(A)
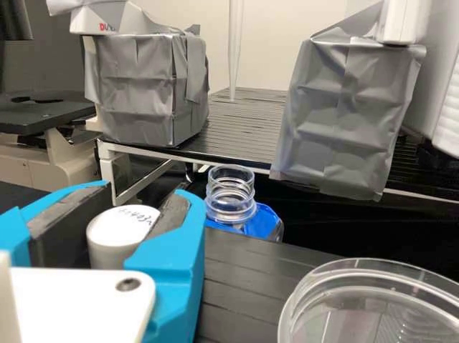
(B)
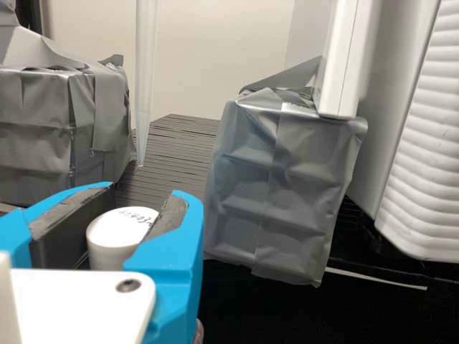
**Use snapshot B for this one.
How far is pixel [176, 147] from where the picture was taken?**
483 mm

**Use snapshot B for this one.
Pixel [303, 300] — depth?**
245 mm

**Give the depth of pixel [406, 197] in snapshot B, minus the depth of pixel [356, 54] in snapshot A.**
-44 mm

